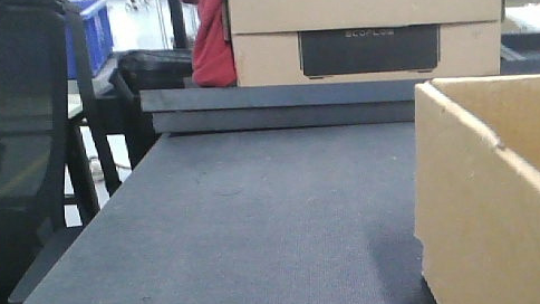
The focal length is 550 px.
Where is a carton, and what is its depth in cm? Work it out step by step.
Position in the image: (319, 15)
Opposite edges: (229, 17), (500, 17)
Span in the image = 500 - 229 = 271 px
Real span: about 45.9 cm
Depth = focal length * real span / span in the image = 550 * 45.9 / 271 = 93.2 cm
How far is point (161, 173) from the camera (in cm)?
82.8
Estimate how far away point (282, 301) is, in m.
0.52
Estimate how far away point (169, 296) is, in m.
0.54
